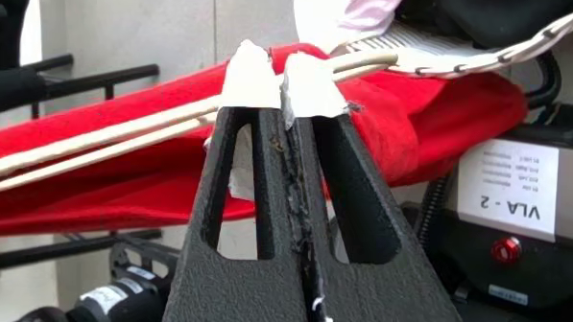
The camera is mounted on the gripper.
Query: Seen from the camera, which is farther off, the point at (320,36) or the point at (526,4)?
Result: the point at (320,36)
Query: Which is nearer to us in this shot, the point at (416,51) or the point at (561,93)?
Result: the point at (416,51)
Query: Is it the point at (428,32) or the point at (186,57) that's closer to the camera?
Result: the point at (428,32)
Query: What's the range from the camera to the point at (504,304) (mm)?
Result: 720 mm
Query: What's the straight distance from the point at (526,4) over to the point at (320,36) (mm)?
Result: 218 mm
